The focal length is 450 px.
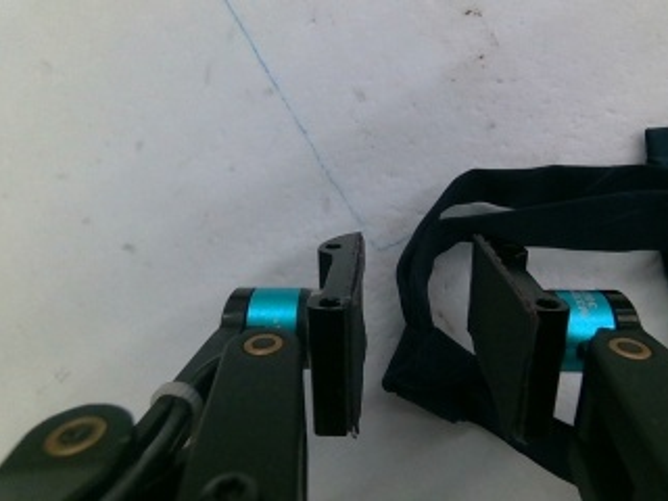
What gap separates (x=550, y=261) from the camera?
0.373 ft

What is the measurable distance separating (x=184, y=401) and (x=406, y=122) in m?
0.093

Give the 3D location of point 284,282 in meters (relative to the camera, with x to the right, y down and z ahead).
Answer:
(-0.013, 0.009, 0.124)

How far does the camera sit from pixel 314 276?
4.85 inches

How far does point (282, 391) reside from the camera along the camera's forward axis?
58mm

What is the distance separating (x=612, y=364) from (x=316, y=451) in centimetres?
8.0

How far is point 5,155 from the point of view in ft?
0.476

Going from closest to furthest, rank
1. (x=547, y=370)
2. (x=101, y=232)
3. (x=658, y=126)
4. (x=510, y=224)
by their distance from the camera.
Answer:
(x=547, y=370)
(x=510, y=224)
(x=658, y=126)
(x=101, y=232)

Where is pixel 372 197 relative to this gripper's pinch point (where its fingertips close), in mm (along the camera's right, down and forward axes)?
(-9, -21, 13)

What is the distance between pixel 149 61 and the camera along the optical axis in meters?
0.142

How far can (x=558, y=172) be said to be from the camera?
0.324 ft

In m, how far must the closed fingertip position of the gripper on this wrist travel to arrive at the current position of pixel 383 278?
0.011

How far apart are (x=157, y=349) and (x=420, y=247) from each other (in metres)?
0.077

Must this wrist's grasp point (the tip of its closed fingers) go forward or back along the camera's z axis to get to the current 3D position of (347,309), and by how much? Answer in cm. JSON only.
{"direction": "back", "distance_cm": 4.1}

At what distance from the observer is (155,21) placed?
0.474ft

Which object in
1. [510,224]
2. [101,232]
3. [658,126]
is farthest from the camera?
[101,232]

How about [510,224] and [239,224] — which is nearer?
[510,224]

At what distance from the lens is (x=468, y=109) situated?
0.123m

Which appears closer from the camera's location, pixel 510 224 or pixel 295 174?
pixel 510 224

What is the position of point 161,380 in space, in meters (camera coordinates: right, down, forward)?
(-0.046, 0.035, 0.126)

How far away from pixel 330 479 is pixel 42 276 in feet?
0.326

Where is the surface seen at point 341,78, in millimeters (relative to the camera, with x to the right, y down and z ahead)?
(2, -50, 131)

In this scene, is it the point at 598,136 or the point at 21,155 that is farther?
the point at 21,155

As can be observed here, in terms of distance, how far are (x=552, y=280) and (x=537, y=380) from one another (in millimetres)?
53

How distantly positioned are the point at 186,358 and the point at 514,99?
115 mm

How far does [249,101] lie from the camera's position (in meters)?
0.135

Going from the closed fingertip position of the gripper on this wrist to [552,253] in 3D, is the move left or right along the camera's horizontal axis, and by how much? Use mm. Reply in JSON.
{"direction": "right", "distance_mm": 37}
